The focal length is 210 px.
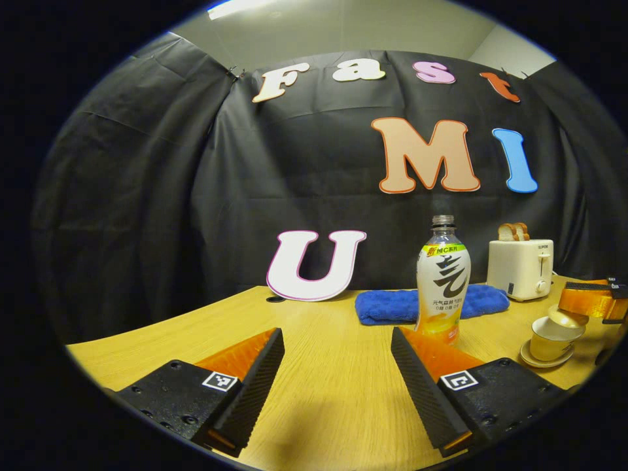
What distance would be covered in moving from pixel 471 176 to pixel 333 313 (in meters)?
0.712

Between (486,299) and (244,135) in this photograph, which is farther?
(244,135)

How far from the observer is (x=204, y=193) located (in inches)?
30.21

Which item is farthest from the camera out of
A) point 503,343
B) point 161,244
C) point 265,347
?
point 161,244

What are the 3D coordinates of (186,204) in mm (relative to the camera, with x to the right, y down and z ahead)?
(-518, -141, 728)

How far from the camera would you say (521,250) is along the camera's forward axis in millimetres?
289

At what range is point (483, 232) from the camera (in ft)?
1.912

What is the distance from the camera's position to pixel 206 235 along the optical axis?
2.520 ft

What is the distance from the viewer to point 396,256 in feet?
2.274

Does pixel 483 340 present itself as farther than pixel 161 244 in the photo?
No

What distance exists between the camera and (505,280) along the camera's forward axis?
13.62 inches

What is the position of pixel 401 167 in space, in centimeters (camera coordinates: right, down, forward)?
(30.4, -28.1, 66.5)

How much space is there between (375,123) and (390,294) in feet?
2.273

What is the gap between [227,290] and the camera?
77.0 cm

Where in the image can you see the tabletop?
[326, 405]

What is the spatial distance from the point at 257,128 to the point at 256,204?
0.414 metres

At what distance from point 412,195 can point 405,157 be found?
0.527ft

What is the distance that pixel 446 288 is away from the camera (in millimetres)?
181

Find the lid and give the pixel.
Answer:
(564, 317)
